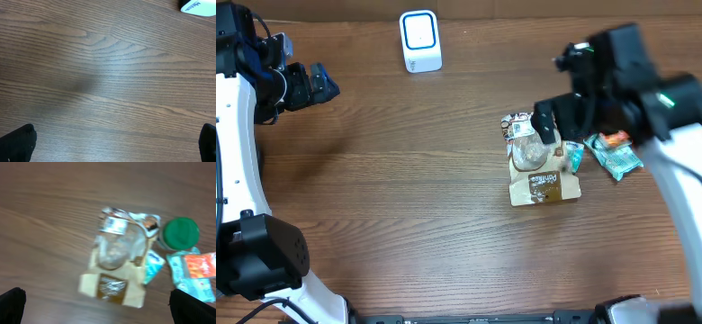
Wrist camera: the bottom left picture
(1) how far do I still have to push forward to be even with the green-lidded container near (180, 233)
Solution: 19.3 centimeters
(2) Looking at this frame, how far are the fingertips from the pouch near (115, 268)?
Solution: 25.3 centimeters
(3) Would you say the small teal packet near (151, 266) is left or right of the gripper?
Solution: right
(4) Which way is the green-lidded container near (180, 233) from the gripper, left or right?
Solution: right
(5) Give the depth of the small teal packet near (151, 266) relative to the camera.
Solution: 33.6 centimeters
